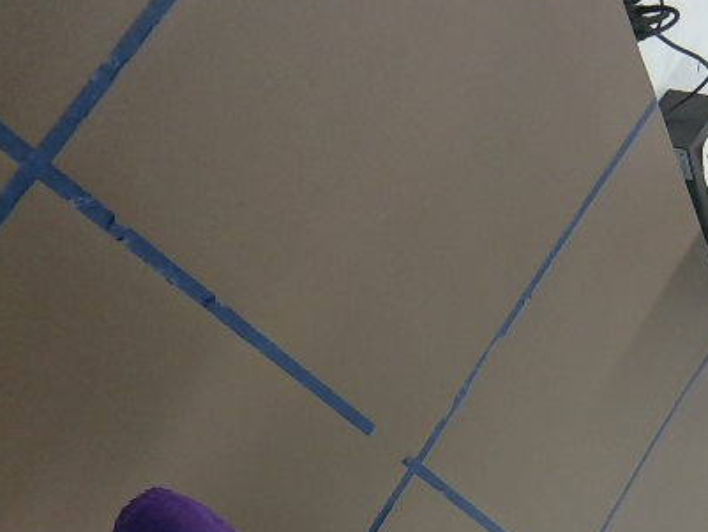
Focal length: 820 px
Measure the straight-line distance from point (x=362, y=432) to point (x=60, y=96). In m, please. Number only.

0.328

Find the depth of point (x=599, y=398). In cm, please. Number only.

85.2

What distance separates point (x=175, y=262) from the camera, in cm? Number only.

46.4

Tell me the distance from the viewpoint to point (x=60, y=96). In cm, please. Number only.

39.8

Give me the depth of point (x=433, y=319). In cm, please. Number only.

62.9

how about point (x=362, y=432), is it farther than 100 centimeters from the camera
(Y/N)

N

